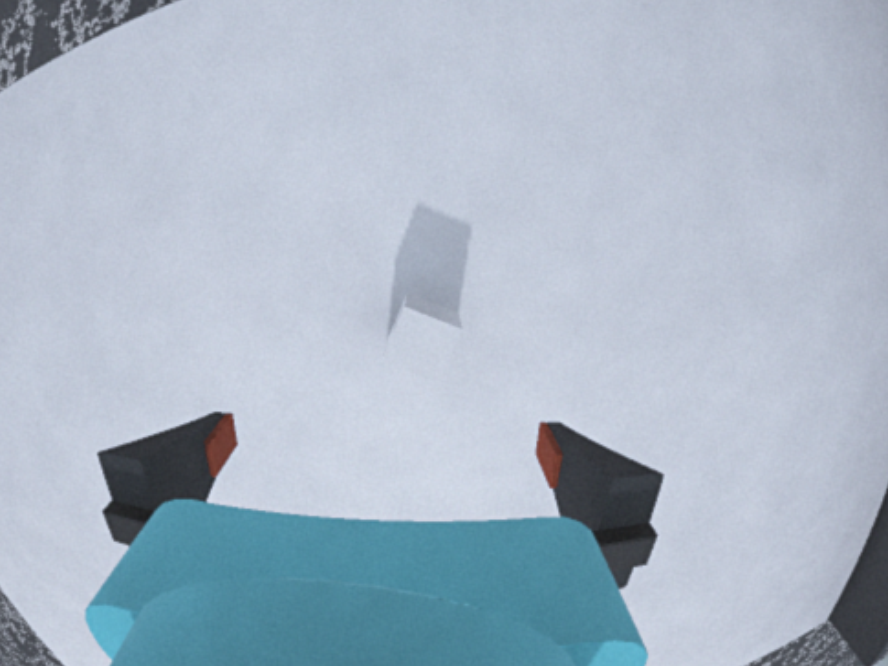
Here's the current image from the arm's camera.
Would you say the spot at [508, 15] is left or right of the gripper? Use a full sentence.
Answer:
To bring the tool in line with the spot at [508, 15], nudge it right.
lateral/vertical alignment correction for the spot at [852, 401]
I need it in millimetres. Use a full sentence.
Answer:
Pointing the fingers straight at the spot at [852, 401] calls for a shift of 402 mm to the right and 88 mm down.
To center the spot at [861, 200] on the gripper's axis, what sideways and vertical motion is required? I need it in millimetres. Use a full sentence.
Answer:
Before approaching the spot at [861, 200], the arm must first move 362 mm to the right and 89 mm up.
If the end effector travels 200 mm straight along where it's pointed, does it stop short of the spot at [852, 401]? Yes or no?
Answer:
no
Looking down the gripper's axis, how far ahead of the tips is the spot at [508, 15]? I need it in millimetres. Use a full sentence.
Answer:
The gripper's remaining advance to be level with the spot at [508, 15] is 127 mm.
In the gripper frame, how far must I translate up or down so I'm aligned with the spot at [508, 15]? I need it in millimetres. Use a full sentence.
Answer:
In the gripper frame, the vertical correction needed to align with the spot at [508, 15] is 181 mm up.
